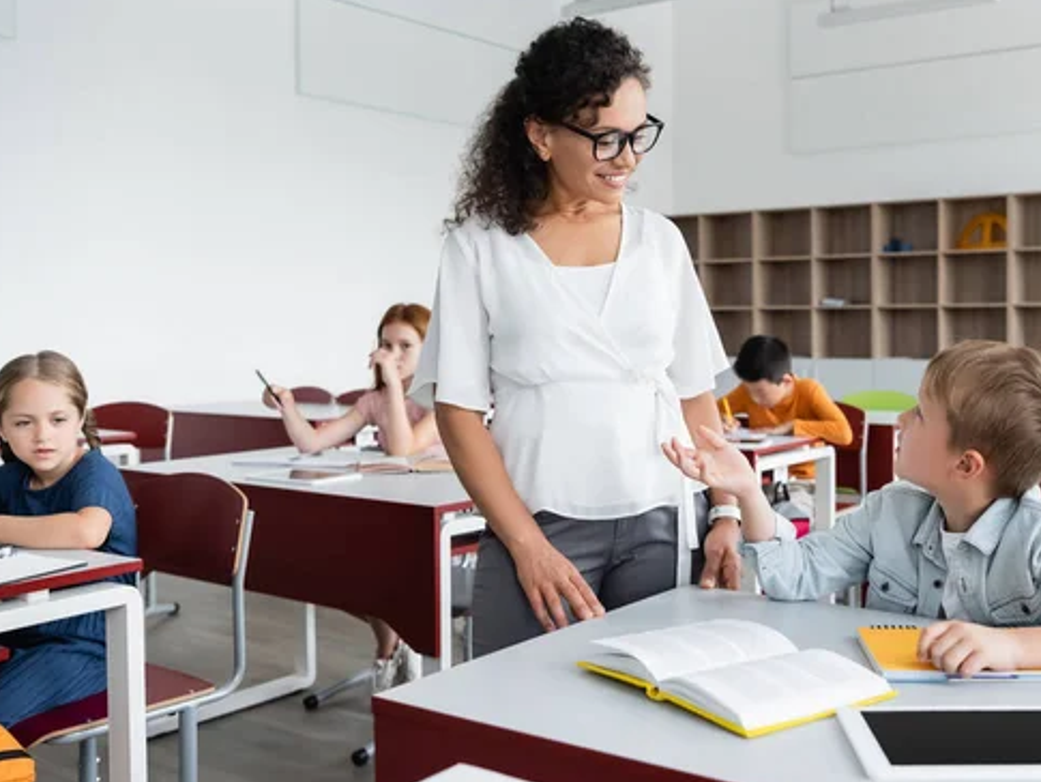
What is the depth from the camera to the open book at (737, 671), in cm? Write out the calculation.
Edge pixels: (580, 663), (893, 693)
Actual span across the line of sight: about 30.7 cm
Span in the image = sqrt((893 - 580)^2 + (693 - 663)^2) = 314 px
Focal length: about 1130 px
Depth = focal length * actual span / span in the image = 1130 * 30.7 / 314 = 110.5 cm
